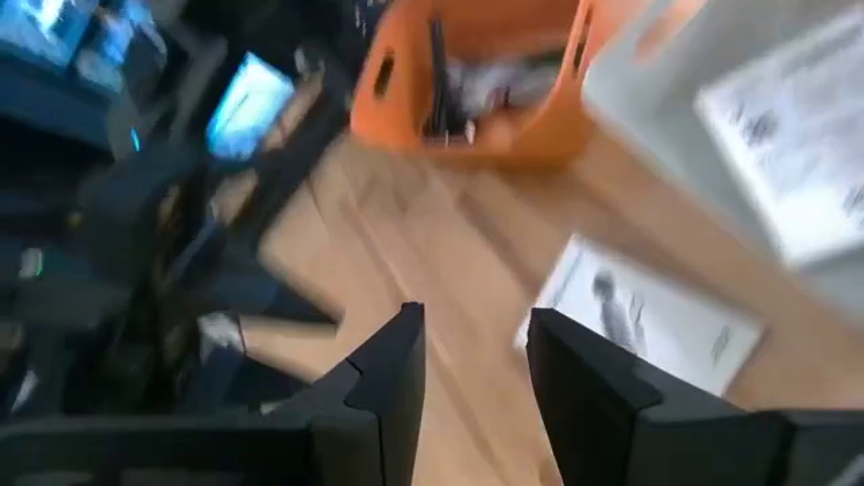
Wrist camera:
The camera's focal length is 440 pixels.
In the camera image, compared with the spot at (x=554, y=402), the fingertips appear higher.
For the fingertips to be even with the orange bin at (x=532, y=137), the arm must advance 0.193 m.
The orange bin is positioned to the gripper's right.
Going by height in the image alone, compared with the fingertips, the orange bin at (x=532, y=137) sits higher.
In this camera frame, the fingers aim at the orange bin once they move up.
